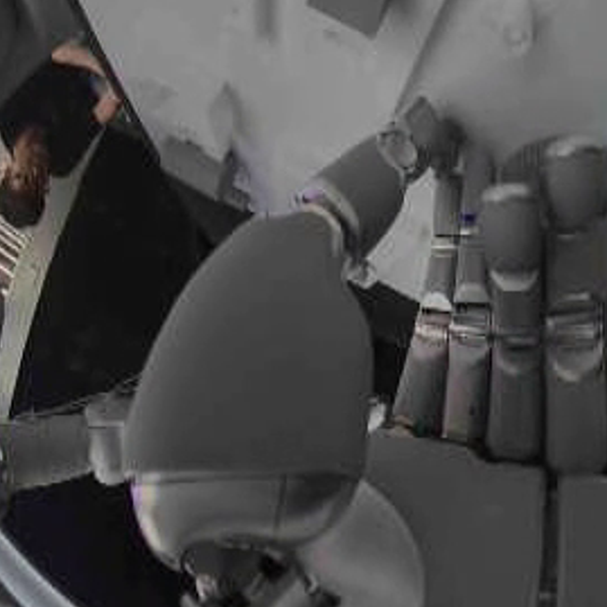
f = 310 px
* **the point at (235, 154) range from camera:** 0.238 m
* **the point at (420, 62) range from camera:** 0.095 m
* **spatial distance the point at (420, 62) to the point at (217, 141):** 0.138 m
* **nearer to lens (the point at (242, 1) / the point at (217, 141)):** The point at (242, 1)
